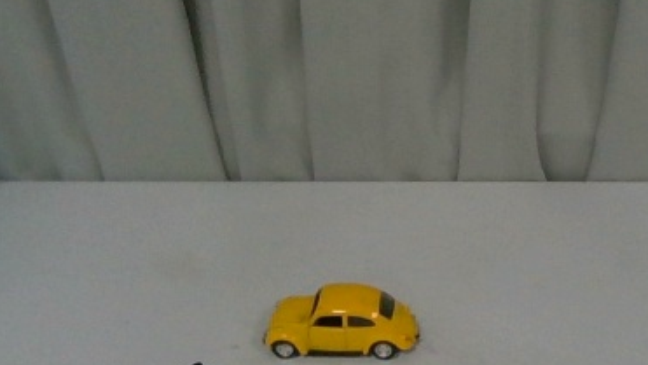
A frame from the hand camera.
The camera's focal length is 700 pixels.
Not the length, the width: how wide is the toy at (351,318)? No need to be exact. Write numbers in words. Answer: Forty-seven millimetres.
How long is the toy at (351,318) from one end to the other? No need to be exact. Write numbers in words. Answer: Ninety-eight millimetres.
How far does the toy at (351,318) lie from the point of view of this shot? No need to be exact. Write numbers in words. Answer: Four hundred fifty-eight millimetres.
